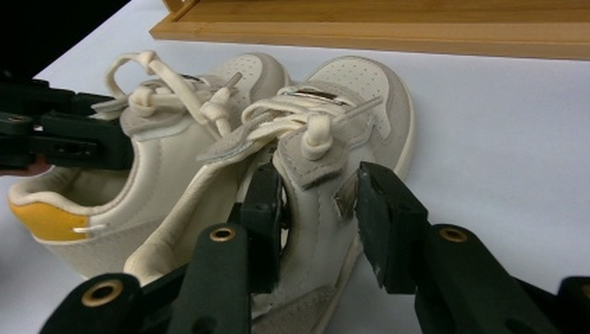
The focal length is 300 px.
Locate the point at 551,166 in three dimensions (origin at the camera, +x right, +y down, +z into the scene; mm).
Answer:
(115, 0, 134)

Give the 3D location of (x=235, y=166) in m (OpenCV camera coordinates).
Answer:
(-0.021, 0.000, 0.109)

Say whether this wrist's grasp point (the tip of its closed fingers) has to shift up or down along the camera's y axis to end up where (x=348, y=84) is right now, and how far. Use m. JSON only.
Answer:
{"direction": "up", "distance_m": 0.048}

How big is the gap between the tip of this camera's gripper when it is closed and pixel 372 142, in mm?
28

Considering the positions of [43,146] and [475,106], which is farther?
[475,106]

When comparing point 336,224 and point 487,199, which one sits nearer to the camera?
point 336,224

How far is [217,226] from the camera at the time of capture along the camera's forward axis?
2.73 inches

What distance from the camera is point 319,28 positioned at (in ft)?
0.791

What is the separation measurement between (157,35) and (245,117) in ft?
0.941

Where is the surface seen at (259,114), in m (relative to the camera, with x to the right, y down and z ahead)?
(-0.013, -0.019, 0.113)

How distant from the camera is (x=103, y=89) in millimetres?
307

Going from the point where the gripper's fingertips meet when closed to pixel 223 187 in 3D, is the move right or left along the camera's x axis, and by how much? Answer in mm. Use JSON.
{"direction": "left", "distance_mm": 34}

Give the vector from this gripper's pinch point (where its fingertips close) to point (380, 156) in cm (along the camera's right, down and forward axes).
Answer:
(2.7, -1.1, 1.4)

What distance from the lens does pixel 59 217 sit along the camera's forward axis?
112 millimetres

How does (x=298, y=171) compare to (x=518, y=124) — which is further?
(x=518, y=124)

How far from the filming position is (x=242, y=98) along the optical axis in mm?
158

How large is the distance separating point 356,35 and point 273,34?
75 millimetres

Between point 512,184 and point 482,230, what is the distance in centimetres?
2.8

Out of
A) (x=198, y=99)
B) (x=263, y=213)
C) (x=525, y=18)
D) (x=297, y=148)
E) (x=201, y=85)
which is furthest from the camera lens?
(x=525, y=18)

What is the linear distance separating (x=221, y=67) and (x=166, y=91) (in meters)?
0.075

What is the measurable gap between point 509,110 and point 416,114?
0.045 m

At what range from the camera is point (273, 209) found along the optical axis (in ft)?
0.236

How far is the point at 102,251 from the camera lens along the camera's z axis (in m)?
0.102

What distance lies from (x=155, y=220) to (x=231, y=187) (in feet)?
0.094

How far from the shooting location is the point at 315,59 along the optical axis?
0.233m

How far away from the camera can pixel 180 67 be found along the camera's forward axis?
0.288 meters

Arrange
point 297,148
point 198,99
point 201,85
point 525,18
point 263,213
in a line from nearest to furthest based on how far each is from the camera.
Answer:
1. point 263,213
2. point 297,148
3. point 198,99
4. point 201,85
5. point 525,18
